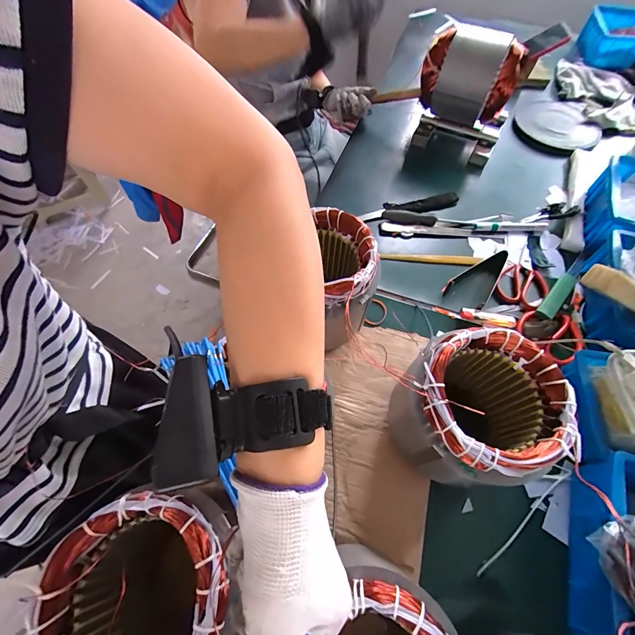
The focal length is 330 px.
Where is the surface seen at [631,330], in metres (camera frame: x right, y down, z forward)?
(0.440, 0.018, 0.457)

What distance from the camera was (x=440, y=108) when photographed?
735 millimetres

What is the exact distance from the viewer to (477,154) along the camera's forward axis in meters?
0.751

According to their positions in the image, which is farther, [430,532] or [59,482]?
[430,532]

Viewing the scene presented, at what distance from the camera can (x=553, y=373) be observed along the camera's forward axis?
322 mm

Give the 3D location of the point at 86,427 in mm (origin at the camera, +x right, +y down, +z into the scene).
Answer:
(-246, 117, 347)

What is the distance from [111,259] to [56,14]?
67.21 inches

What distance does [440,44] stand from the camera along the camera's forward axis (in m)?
0.635

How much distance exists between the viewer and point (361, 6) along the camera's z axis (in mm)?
546

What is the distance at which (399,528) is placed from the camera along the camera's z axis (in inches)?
14.99

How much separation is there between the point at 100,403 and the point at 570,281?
0.736m

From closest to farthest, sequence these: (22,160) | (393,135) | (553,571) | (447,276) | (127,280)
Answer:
(22,160), (553,571), (447,276), (393,135), (127,280)

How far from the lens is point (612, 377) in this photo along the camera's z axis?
40.2 centimetres

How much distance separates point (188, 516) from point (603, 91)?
140.3cm

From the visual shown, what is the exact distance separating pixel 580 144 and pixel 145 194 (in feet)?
4.212

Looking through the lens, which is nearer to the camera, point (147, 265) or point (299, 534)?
point (299, 534)

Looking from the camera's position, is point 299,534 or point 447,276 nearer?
point 299,534

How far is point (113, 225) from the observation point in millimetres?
1675

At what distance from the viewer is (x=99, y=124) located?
0.154 meters

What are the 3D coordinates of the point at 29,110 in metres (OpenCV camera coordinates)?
(-0.119, -0.085, 0.134)

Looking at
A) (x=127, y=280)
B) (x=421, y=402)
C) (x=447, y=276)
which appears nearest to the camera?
(x=421, y=402)

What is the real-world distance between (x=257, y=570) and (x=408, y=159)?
2.744ft

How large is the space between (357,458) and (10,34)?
45.4 centimetres
